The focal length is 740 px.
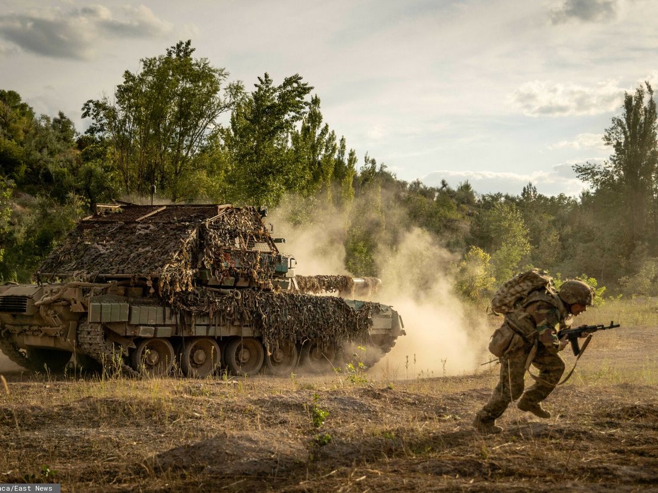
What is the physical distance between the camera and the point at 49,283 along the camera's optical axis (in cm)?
1231

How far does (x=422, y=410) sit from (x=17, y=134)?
122 feet

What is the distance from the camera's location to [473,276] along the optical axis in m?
27.7

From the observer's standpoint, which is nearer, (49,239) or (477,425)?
(477,425)

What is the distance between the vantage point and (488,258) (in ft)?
94.1

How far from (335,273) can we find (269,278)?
1080cm

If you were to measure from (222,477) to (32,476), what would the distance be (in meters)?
1.51

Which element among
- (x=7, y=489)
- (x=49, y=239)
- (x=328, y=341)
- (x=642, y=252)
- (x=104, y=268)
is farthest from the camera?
(x=642, y=252)

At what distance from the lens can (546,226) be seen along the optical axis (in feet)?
180

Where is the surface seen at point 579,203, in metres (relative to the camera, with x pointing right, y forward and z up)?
(21.04, 62.87, 3.60)

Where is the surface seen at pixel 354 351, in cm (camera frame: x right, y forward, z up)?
(55, 1574, -223)

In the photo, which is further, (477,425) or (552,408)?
(552,408)

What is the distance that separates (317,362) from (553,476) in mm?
9840

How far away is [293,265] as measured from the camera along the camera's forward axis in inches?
586

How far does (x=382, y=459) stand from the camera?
21.3 ft

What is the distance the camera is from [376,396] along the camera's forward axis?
371 inches

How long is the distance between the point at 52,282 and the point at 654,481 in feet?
35.1

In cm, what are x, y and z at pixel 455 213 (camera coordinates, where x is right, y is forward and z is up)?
(933, 5501, 242)

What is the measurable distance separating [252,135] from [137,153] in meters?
4.68

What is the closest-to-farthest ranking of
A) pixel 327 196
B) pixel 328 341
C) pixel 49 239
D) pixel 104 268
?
pixel 104 268 → pixel 328 341 → pixel 49 239 → pixel 327 196

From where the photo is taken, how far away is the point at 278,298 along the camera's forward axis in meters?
14.0

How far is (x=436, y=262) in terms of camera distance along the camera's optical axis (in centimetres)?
2981

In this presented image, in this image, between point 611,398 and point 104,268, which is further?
point 104,268
